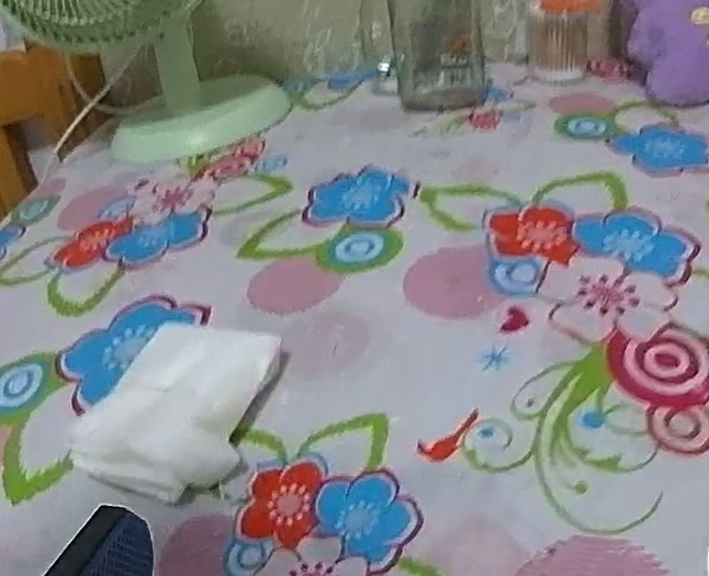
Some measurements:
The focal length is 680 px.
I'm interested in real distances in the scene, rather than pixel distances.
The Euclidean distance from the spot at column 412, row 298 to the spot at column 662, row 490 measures 6 inches.
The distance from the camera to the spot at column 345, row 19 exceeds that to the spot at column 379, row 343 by 14 inches.
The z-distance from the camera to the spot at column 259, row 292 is 14 inches.
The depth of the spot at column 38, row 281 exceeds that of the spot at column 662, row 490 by 8 inches.
